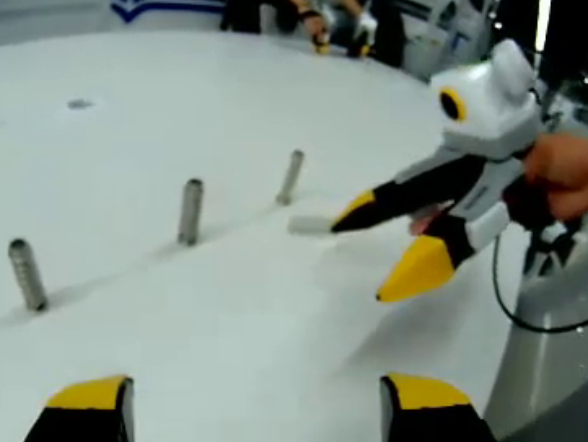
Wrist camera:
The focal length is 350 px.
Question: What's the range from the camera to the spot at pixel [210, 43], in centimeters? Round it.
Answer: About 95 centimeters.

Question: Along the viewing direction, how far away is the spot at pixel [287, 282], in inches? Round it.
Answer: About 11 inches.

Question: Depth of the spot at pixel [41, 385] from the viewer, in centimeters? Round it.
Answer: About 14 centimeters.

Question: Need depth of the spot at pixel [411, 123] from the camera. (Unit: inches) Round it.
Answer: About 31 inches.

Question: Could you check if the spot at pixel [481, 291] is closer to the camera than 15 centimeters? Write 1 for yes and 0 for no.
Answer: 0

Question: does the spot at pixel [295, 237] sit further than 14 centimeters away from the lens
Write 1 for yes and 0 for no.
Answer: 1

